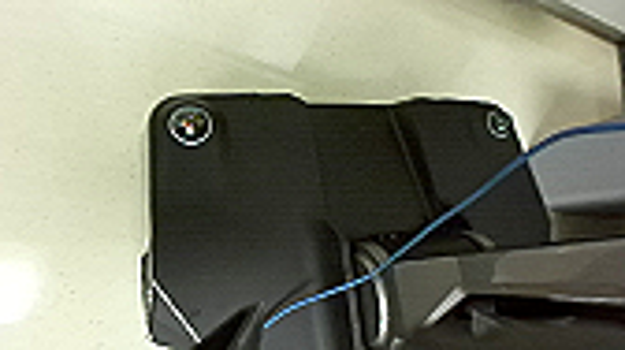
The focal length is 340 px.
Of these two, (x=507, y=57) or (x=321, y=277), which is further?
(x=507, y=57)

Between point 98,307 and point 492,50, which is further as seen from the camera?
point 492,50

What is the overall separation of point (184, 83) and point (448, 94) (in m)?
0.734

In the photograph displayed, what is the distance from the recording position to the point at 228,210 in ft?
1.416

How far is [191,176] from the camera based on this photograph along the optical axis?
0.433 m

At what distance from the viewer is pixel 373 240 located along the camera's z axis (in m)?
0.454

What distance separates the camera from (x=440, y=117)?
1.966 feet

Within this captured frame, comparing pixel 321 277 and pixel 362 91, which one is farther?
pixel 362 91

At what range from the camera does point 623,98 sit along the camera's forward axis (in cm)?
130.1

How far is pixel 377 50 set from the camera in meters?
0.956

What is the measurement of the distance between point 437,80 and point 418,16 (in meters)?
0.211

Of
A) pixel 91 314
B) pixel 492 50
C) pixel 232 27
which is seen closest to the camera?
pixel 91 314

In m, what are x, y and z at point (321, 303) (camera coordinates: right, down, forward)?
(0.011, 0.153, 0.401)

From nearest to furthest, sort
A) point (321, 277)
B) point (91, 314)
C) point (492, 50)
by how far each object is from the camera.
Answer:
1. point (321, 277)
2. point (91, 314)
3. point (492, 50)

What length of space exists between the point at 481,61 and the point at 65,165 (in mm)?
1160

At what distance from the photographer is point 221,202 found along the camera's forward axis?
43.2 centimetres

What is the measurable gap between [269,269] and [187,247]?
0.102 metres

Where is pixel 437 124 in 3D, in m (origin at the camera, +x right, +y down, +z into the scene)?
(0.218, -0.088, 0.592)

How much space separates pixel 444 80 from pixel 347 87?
1.074ft

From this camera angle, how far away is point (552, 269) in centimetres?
23.8

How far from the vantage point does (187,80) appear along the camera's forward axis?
76.0 centimetres

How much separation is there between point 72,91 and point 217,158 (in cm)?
45.2

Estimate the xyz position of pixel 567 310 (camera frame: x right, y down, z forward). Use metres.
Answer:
(0.191, 0.102, 0.253)
